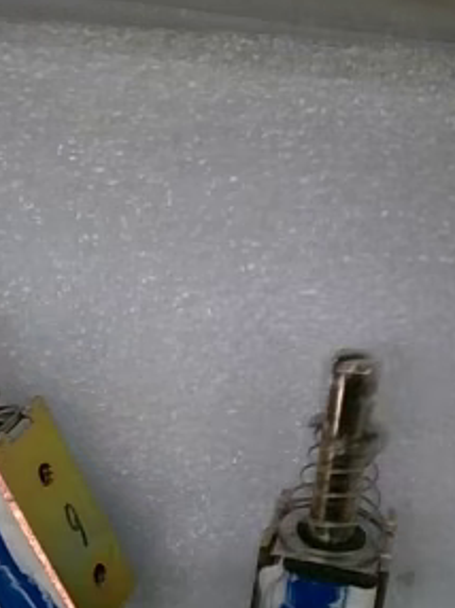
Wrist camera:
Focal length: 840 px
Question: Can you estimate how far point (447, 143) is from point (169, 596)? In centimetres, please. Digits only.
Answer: 7.3

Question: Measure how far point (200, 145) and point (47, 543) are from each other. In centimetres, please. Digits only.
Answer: 5.1

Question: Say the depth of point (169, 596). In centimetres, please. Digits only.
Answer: 12.1

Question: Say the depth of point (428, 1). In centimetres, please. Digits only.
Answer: 7.4

